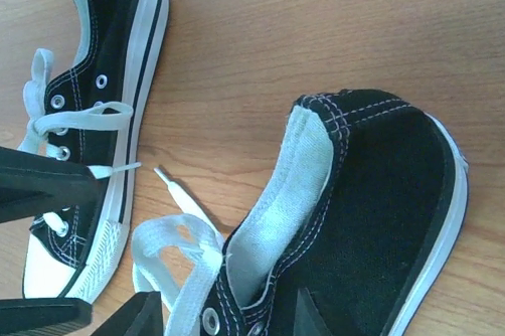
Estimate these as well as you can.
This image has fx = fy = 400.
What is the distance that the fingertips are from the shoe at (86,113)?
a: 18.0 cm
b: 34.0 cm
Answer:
a: 18.0 cm
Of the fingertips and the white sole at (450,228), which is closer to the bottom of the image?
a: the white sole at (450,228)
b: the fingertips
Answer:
b: the fingertips
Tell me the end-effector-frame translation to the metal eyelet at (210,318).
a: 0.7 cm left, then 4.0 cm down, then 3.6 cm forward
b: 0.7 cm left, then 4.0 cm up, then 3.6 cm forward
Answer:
a: 0.7 cm left, then 4.0 cm down, then 3.6 cm forward
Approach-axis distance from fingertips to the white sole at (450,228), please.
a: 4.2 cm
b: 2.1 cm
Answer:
a: 4.2 cm
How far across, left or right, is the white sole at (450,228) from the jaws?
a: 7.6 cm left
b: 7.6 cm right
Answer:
b: 7.6 cm right
